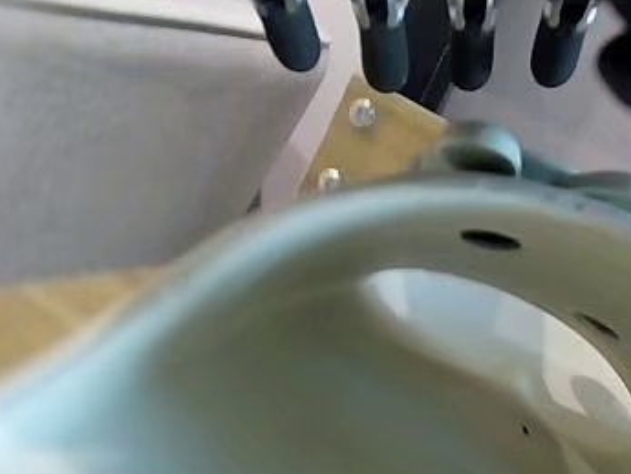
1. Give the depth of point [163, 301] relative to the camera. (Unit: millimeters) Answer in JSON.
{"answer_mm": 132}
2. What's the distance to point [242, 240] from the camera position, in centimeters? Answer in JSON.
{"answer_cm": 13.0}
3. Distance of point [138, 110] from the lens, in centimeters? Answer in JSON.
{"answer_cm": 67.9}
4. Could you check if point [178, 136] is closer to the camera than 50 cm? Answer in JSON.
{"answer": false}
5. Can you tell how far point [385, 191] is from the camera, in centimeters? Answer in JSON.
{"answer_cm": 11.8}
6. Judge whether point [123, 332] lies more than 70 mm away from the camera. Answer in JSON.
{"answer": true}
